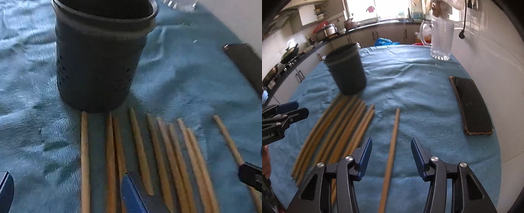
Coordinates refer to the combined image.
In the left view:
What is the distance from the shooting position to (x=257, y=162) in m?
0.227

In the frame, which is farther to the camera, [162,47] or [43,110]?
[162,47]

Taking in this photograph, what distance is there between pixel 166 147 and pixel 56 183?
0.336 ft

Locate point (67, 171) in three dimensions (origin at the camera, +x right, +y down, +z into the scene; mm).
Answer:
(-50, 52, 168)

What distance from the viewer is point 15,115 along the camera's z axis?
187 millimetres

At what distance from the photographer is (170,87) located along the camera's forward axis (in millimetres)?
261

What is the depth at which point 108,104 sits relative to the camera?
20.8 centimetres

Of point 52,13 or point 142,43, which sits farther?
point 52,13

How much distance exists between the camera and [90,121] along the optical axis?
20.5cm

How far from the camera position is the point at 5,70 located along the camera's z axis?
0.219 m

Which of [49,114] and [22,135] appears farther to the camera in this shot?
[49,114]

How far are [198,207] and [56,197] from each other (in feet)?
0.399

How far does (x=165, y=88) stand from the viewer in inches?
10.13

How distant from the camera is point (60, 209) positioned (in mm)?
148

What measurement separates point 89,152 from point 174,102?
0.367ft

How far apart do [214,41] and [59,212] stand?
1.171ft

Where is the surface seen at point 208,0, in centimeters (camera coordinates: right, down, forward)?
(25.1, -30.8, 59.3)
